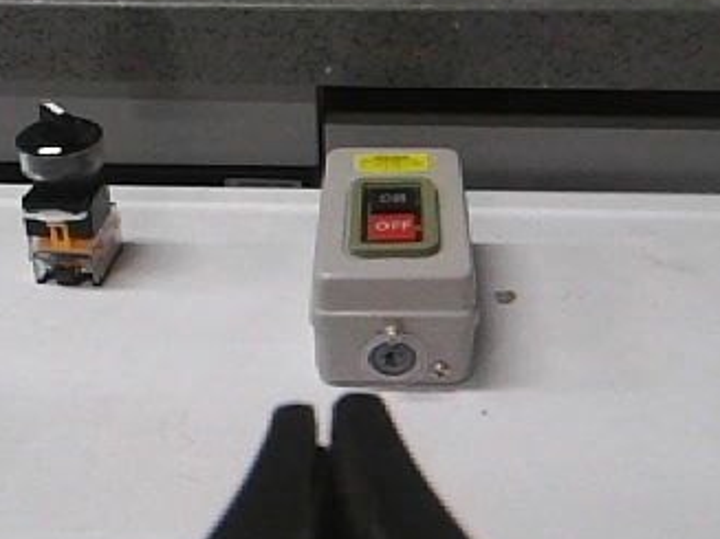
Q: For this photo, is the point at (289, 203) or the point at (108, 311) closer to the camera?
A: The point at (108, 311).
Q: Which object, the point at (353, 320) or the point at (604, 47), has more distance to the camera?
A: The point at (604, 47).
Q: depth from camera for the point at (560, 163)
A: 520 millimeters.
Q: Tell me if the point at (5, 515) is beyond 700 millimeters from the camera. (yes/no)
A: No.
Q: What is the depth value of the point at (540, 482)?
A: 357 millimeters.
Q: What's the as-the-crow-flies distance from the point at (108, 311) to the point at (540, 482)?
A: 186 millimeters.
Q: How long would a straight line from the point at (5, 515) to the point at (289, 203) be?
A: 212 millimeters.
